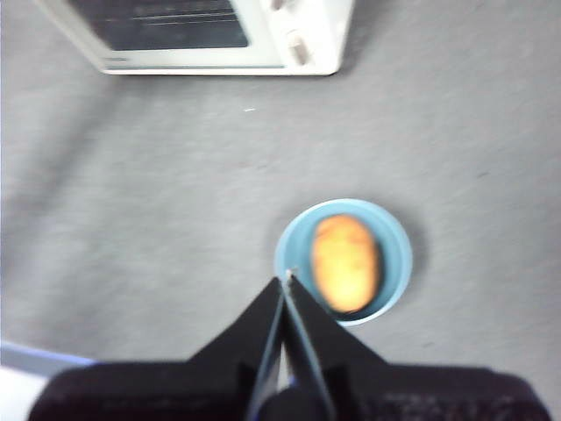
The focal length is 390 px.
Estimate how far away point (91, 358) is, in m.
0.447
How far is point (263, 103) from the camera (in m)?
0.533
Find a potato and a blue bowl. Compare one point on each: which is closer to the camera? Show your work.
Potato: at (345, 256), depth ≈ 35.3 cm
Blue bowl: at (293, 250), depth ≈ 39.4 cm
Depths: 35.3 < 39.4
Closer: potato
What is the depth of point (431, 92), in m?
0.471
